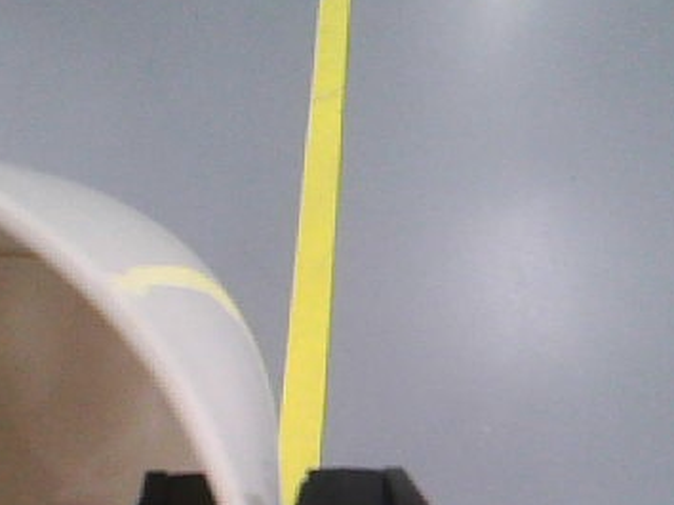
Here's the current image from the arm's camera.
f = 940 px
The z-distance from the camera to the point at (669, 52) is 1.633 m.
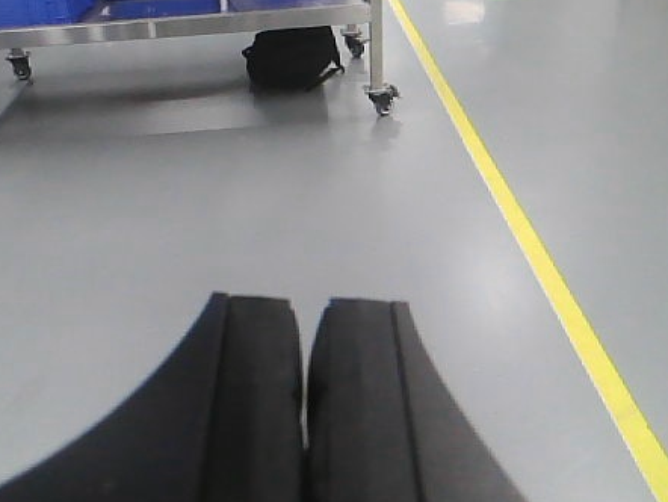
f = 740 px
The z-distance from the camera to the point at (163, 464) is 0.081 m.
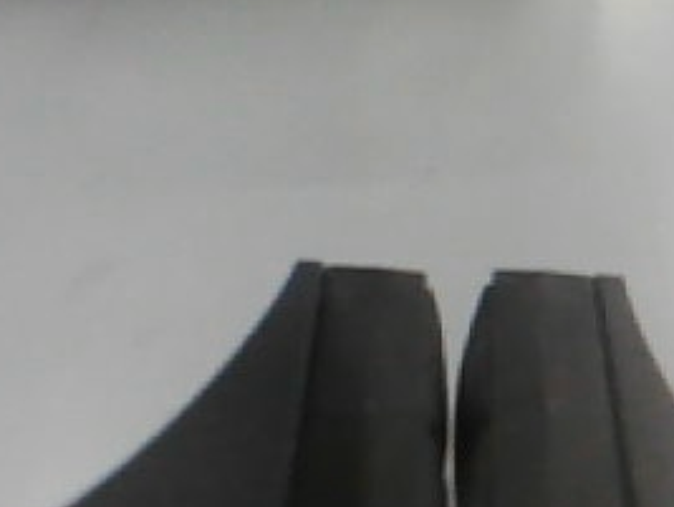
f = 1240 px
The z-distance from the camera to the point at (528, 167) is 1.871 m.
